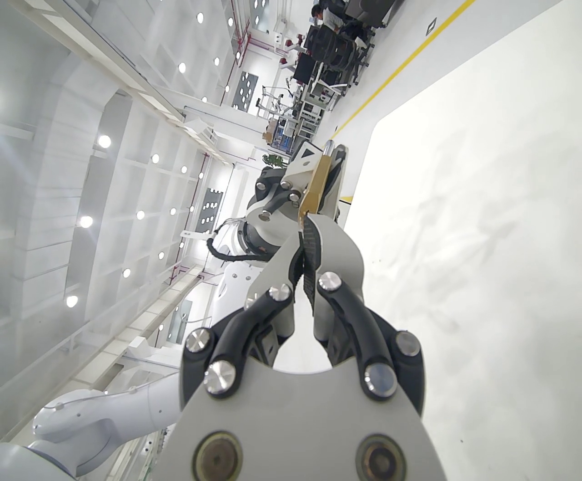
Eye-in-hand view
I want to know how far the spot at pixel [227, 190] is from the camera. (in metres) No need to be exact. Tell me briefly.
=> The z-distance from the camera to the spot at pixel [227, 190] is 6.65 m.
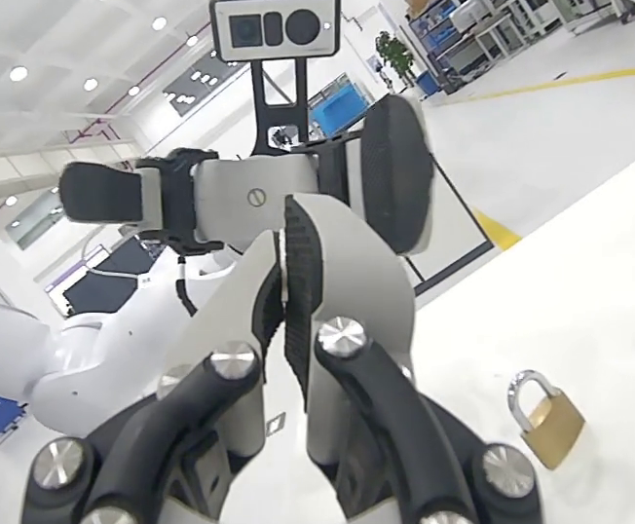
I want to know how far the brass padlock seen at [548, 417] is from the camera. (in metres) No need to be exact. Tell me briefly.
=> The z-distance from the camera to the brass padlock seen at [548, 417] is 0.32 m.
